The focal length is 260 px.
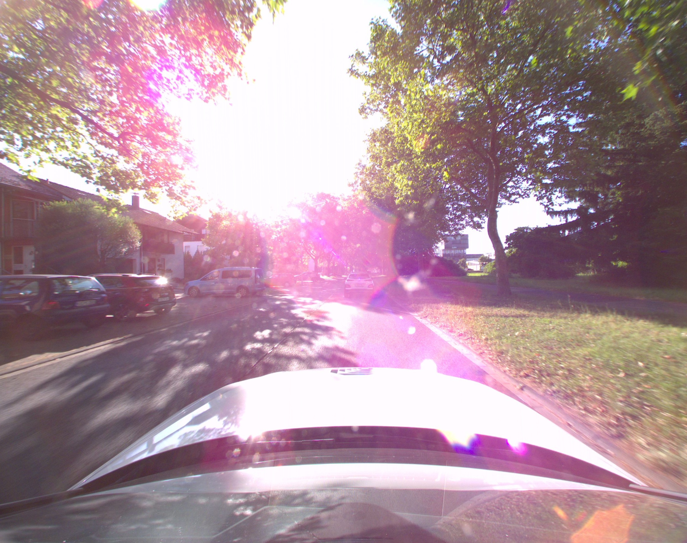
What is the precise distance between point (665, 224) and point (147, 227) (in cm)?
3855

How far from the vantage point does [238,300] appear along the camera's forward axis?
46.9ft

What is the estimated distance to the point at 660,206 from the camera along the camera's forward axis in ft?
58.9

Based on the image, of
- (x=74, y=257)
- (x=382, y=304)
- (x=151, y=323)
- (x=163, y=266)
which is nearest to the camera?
(x=151, y=323)

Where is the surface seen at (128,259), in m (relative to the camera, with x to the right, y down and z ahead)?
(-17.64, -0.85, 20.67)

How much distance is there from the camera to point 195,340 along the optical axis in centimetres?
597

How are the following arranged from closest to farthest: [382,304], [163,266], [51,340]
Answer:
[51,340] → [382,304] → [163,266]

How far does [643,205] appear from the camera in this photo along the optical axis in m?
19.1

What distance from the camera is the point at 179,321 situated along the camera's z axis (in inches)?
319

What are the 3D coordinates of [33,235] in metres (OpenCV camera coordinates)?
(-20.29, -2.16, 16.56)

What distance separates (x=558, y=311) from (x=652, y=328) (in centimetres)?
221

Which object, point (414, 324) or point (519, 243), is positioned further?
point (519, 243)

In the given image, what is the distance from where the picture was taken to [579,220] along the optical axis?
20.7 metres

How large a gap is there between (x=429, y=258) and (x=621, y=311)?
60687mm

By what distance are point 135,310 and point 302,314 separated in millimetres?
5101

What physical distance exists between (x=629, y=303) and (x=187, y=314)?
15.5 metres

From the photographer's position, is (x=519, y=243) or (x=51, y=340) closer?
(x=51, y=340)

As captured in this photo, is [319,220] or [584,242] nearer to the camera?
[584,242]

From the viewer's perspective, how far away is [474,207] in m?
14.1

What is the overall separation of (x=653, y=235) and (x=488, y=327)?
1874 centimetres

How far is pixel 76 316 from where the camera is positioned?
615 centimetres

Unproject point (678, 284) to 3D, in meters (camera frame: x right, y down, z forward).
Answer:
(22.04, 0.94, 17.13)

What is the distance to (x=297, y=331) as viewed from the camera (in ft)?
22.0
